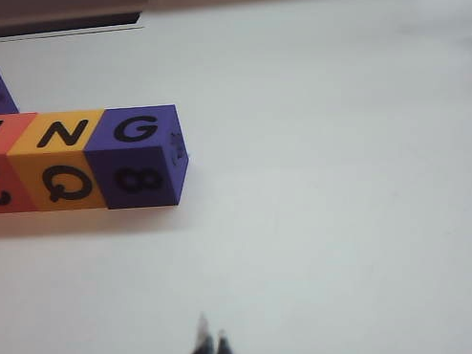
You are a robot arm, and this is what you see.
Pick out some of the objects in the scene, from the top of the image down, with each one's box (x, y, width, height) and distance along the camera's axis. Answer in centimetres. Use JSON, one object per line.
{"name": "purple letter block", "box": [84, 105, 104, 104], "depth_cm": 27.3}
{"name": "orange letter block", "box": [8, 110, 97, 100], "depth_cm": 27.8}

